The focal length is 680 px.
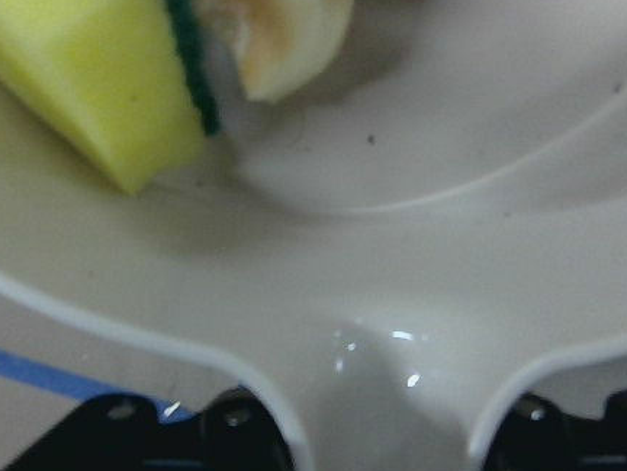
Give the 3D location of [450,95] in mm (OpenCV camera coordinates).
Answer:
(33, -34, 162)

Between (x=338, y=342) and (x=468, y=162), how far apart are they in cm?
5.9

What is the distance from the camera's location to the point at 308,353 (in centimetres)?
13.1

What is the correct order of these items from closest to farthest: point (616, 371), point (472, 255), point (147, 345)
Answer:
1. point (147, 345)
2. point (472, 255)
3. point (616, 371)

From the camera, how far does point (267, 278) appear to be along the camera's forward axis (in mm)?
149

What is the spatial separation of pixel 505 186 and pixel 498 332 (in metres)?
0.046

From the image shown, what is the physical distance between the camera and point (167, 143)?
0.152 m

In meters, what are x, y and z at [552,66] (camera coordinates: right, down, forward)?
(0.057, -0.040, 0.160)

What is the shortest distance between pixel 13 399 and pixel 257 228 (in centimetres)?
12.1

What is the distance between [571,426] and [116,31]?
103mm

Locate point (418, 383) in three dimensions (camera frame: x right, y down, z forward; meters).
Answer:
(0.020, 0.027, 0.126)

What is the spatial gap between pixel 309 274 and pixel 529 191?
0.056m

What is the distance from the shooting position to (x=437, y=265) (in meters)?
0.149

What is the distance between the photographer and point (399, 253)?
153 mm

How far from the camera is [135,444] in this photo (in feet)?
0.341

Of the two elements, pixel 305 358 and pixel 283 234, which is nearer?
pixel 305 358

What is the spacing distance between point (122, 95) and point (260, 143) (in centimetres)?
4.1

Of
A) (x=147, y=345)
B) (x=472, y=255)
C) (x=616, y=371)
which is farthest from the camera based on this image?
(x=616, y=371)

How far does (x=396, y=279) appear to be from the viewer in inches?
5.75

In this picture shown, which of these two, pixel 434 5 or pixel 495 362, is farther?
pixel 434 5

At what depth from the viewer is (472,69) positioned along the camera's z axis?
160 millimetres

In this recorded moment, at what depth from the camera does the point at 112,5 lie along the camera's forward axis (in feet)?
0.387

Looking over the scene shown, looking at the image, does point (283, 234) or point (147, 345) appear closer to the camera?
point (147, 345)
